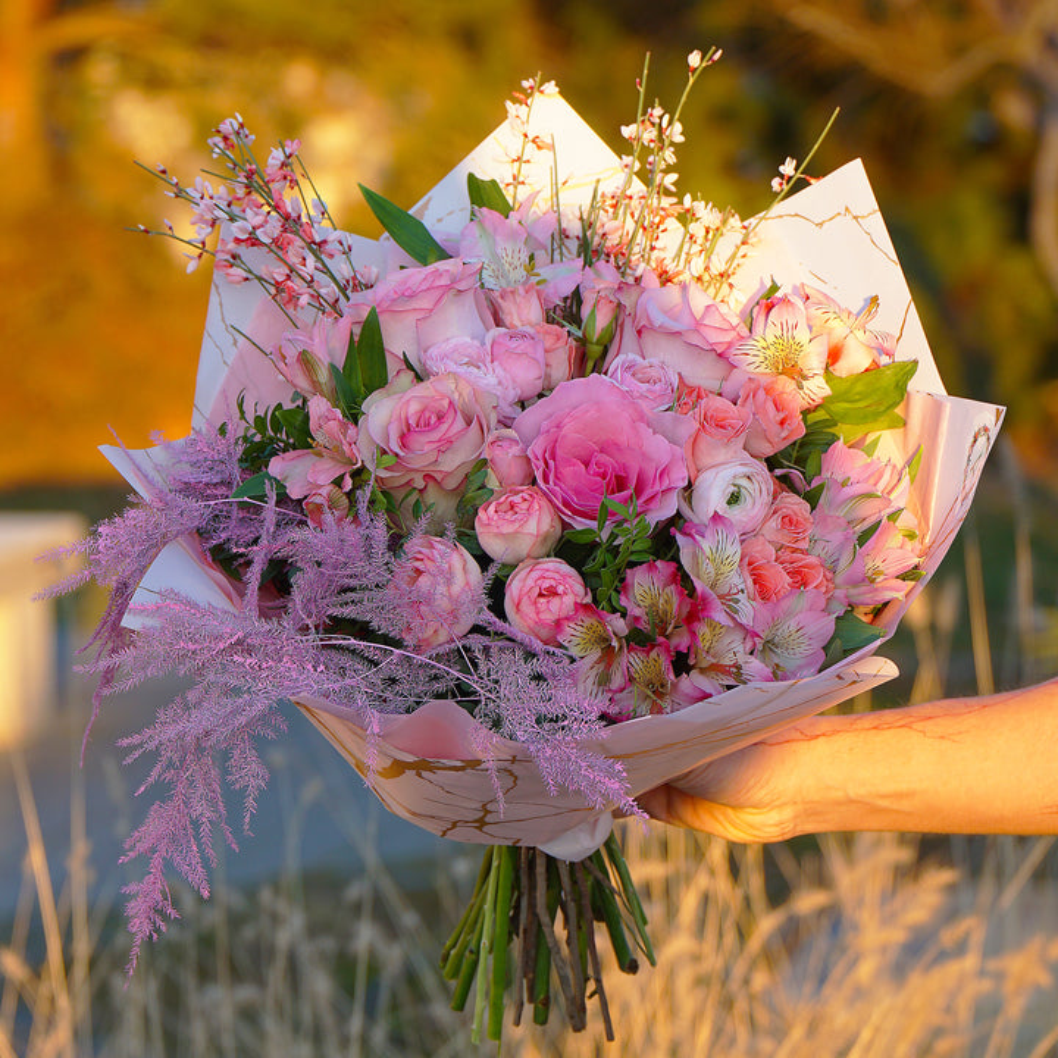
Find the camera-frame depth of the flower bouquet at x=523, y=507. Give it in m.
About 0.857 m from the camera.
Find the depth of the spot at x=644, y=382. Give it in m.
About 0.902 m from the camera.
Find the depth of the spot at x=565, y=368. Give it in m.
About 0.915 m from the camera.
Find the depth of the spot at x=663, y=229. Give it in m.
About 0.999 m from the camera.
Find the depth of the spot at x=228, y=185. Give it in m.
About 0.953 m from the camera.
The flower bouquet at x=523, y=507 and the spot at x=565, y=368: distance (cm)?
9.4 cm or so.
